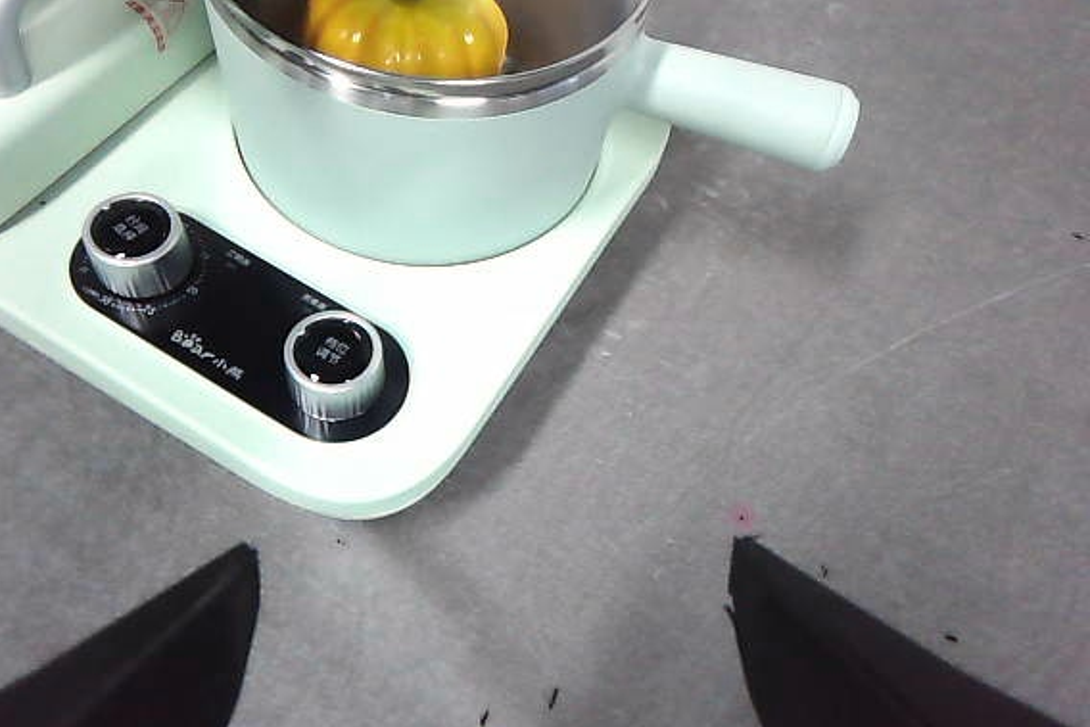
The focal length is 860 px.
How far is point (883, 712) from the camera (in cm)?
8.1
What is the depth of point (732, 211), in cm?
44.4
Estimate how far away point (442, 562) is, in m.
0.336
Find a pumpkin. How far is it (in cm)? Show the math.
Pixel: (409, 14)
Endpoints: (307, 1), (504, 17)
Apparent size = sqrt((504 - 307)**2 + (17 - 1)**2) = 198 px
Actual size ~ 7.7 cm
Distance = focal length * actual size / apparent size = 860 * 7.7 / 198 = 33.4 cm
